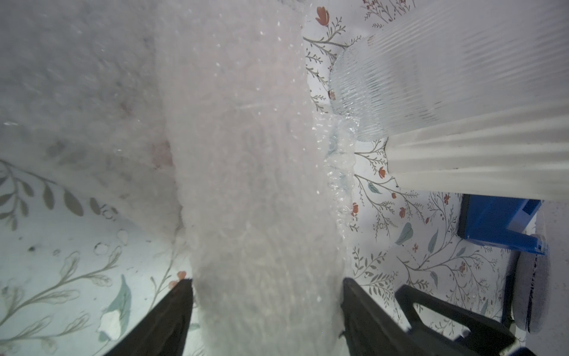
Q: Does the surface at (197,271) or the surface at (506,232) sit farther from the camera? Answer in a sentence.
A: The surface at (506,232) lies farther out.
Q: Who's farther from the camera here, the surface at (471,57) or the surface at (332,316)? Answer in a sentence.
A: The surface at (471,57), it's more distant.
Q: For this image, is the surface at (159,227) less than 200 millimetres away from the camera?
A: Yes
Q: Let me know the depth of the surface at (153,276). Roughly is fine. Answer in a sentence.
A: Its depth is about 121 millimetres.
